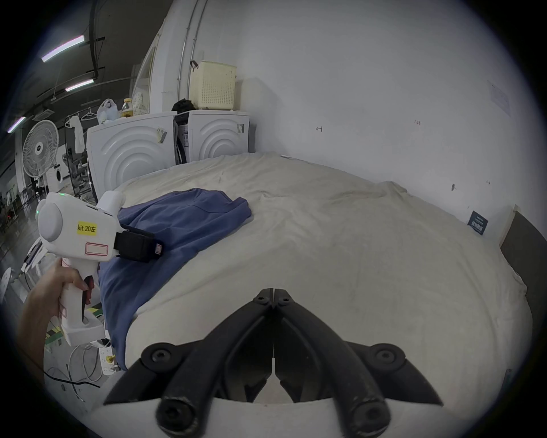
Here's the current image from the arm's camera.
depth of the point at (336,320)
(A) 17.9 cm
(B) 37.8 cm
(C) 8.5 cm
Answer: (A) 17.9 cm
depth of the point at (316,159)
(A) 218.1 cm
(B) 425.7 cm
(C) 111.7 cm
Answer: (C) 111.7 cm
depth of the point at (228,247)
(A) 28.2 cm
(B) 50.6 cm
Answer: (A) 28.2 cm
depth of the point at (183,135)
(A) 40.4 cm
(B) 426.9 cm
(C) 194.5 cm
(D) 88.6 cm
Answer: (D) 88.6 cm
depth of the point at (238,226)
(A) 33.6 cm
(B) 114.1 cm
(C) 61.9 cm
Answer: (A) 33.6 cm
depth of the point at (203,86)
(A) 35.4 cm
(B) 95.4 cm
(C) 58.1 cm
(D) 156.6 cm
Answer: (B) 95.4 cm
